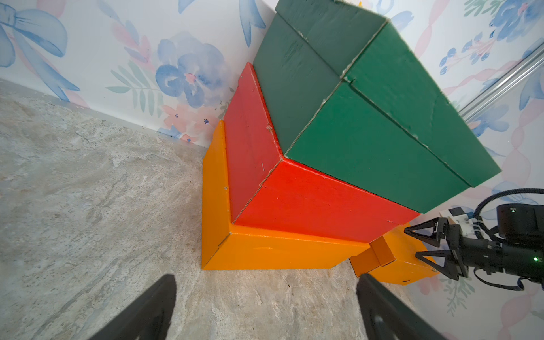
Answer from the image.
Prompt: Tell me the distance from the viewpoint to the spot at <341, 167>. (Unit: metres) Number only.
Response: 0.208

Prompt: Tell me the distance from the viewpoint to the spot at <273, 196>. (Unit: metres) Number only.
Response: 0.222

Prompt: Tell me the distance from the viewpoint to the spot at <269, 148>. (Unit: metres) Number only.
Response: 0.203

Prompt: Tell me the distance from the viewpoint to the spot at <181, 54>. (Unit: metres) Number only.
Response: 0.370

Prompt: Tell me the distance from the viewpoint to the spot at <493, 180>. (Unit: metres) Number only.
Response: 0.571

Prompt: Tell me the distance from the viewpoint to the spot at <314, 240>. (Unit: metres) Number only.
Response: 0.320

